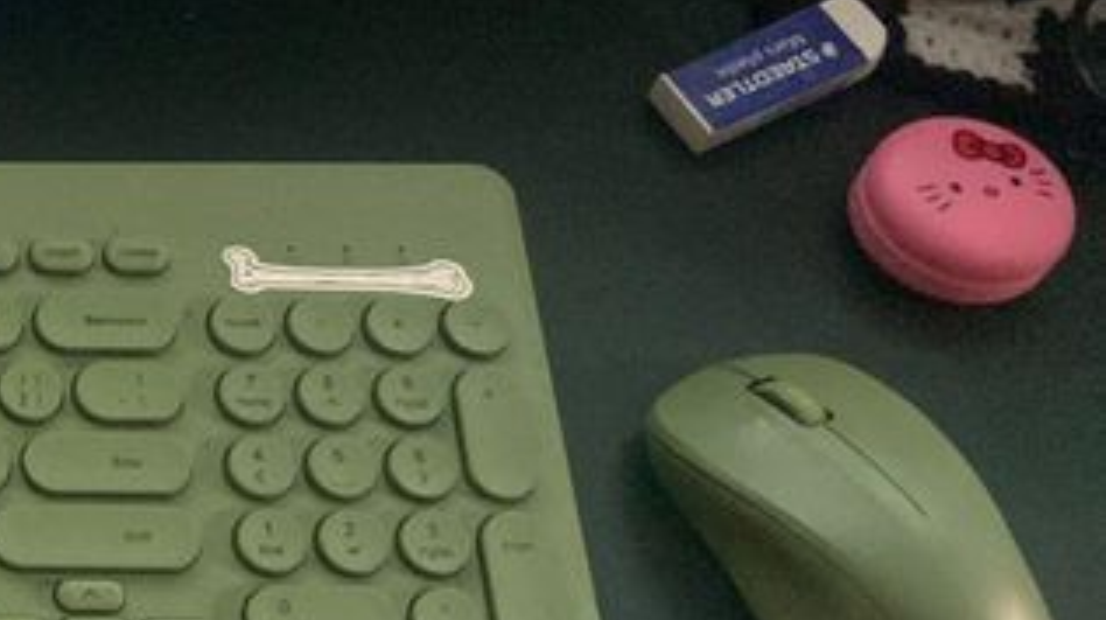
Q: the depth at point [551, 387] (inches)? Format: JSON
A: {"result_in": 28.6}
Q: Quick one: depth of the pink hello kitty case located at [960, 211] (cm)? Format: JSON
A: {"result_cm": 76.3}
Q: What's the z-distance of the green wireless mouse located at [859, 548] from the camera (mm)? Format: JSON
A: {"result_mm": 680}
